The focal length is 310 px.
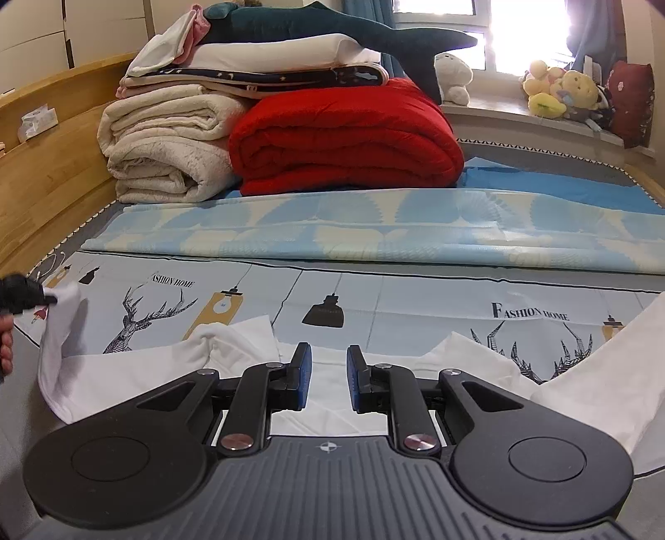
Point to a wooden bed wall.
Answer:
(37, 182)

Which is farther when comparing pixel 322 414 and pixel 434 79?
pixel 434 79

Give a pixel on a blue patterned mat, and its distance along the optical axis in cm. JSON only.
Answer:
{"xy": [374, 232], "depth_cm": 56.4}

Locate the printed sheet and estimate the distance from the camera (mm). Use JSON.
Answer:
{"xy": [415, 303], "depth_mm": 420}

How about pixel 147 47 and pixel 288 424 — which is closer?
pixel 288 424

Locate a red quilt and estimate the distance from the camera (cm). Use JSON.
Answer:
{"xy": [344, 141], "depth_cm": 63.4}

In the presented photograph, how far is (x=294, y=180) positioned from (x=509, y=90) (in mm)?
1523

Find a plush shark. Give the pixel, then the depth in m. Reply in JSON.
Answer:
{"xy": [332, 25], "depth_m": 0.642}

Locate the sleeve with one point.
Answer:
(62, 327)

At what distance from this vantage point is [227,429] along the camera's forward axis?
0.201ft

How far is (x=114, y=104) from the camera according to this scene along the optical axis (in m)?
0.763

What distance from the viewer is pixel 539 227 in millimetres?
515

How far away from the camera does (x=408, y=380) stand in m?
0.087

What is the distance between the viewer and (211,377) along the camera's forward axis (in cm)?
8.7

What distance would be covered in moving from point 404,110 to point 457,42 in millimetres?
264

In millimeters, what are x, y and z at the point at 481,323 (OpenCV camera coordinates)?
(201, 59, 370)

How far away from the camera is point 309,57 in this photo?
0.618 m

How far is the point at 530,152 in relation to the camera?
0.883 metres

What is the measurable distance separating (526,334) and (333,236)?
36.3cm

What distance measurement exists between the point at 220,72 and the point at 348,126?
0.426 metres

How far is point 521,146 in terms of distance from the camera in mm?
923

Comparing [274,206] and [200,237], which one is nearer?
[200,237]

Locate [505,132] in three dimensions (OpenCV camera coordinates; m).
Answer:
(0.652, -0.537, 0.921)
